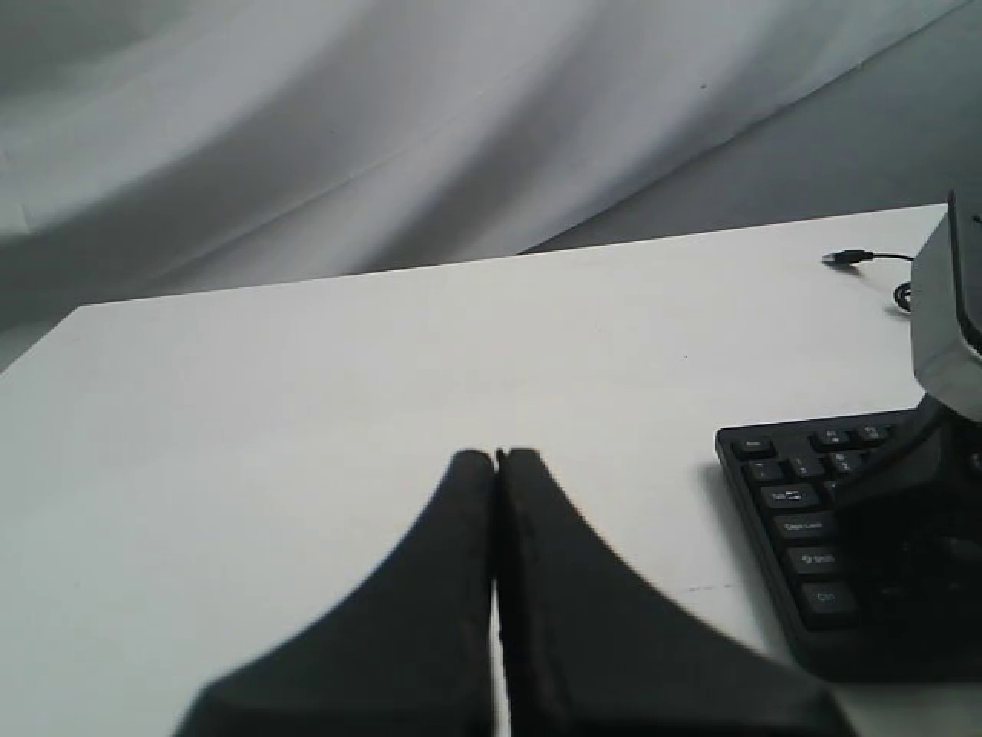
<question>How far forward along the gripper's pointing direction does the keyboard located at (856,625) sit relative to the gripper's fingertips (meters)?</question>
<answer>approximately 0.127 meters</answer>
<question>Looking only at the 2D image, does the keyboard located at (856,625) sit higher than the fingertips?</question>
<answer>no</answer>
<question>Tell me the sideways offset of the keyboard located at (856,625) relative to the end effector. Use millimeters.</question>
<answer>right by 136 millimeters</answer>
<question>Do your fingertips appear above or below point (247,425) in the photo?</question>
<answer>below</answer>
